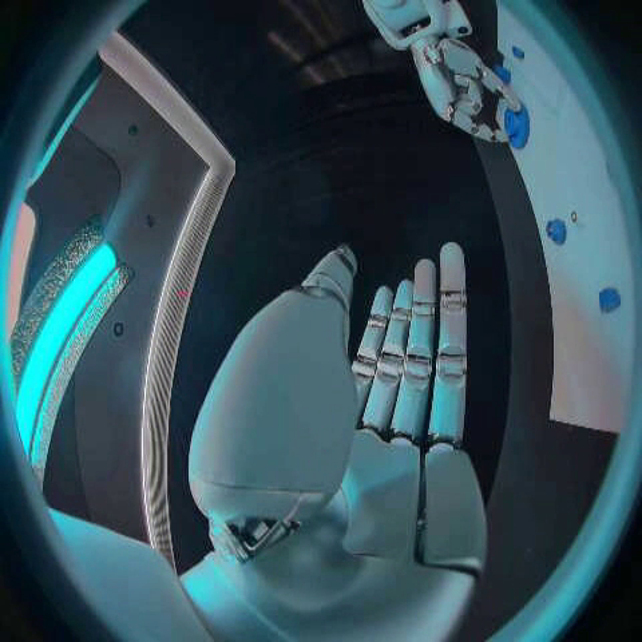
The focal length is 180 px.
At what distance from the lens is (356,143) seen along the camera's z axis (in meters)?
0.886

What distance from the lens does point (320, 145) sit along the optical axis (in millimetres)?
1017

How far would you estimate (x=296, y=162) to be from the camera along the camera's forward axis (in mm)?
1067

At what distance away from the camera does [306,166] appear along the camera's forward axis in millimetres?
1003
